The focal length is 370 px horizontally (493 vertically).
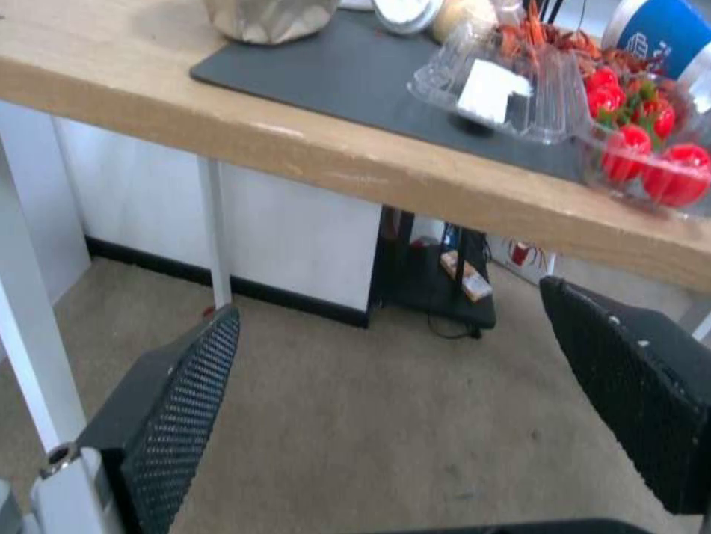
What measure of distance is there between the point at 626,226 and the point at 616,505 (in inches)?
38.05

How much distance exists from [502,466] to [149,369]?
3.234 feet

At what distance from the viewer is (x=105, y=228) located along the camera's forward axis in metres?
1.097

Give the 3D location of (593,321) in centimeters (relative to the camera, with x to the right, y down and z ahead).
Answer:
(6.1, 1.1, 9.2)

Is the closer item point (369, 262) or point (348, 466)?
point (348, 466)

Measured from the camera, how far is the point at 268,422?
0.884 meters

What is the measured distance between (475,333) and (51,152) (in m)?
1.264

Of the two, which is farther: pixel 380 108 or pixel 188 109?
pixel 380 108

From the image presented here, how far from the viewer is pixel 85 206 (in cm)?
106.9

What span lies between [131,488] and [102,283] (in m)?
1.234

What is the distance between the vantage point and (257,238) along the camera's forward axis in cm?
104.2

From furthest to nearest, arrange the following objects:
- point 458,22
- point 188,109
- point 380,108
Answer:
1. point 458,22
2. point 380,108
3. point 188,109

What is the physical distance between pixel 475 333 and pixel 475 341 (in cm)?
3.0

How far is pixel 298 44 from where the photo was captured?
1.041ft

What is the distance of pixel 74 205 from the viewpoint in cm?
102.6

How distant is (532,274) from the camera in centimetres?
141.1

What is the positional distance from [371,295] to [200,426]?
3.416ft

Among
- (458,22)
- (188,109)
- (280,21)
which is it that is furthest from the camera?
(458,22)

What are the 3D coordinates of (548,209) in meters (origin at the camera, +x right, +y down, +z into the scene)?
(0.105, -0.023, 0.196)

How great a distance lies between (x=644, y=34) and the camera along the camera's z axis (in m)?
0.396

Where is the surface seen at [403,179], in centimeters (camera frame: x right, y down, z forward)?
(2.7, -3.6, 20.3)

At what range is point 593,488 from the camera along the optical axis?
0.905 metres

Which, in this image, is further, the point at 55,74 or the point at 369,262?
the point at 369,262
